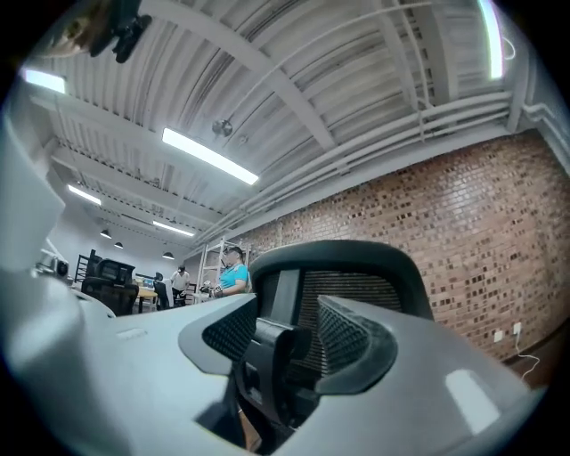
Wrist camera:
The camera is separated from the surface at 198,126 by 4 ft.
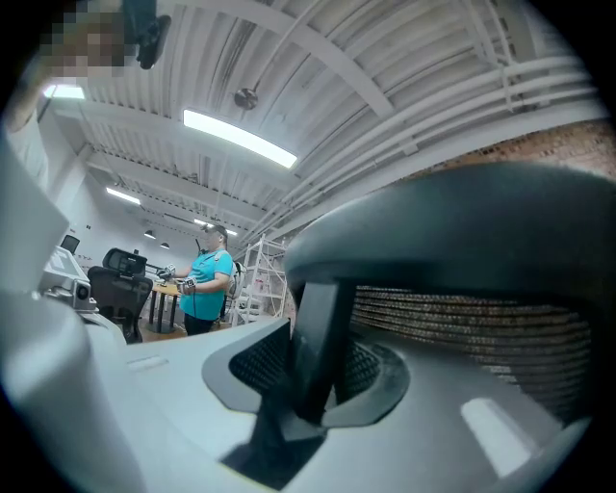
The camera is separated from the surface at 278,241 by 11 ft.
